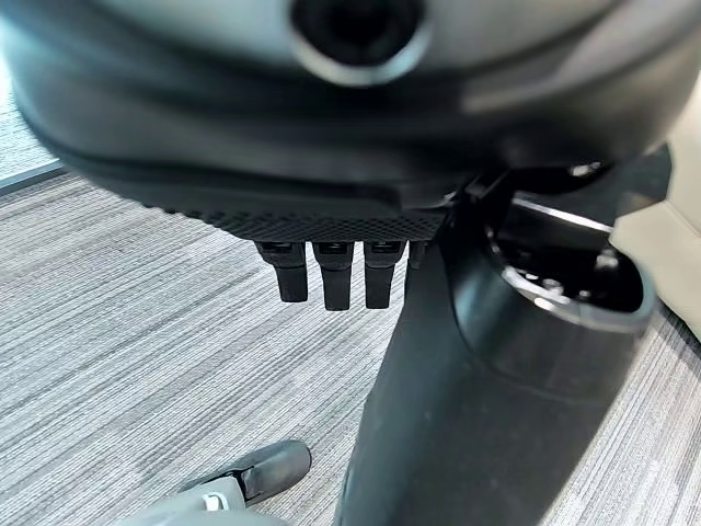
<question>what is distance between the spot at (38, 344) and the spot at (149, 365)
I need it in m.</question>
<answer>0.155 metres</answer>
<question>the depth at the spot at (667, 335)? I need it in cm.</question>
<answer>94.5 centimetres</answer>
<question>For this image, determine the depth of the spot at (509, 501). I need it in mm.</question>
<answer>68 millimetres</answer>
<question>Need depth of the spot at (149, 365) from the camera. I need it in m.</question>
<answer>0.503 metres</answer>
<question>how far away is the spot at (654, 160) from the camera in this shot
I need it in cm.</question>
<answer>6.5 centimetres</answer>
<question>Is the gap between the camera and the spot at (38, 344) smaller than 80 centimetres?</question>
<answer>yes</answer>
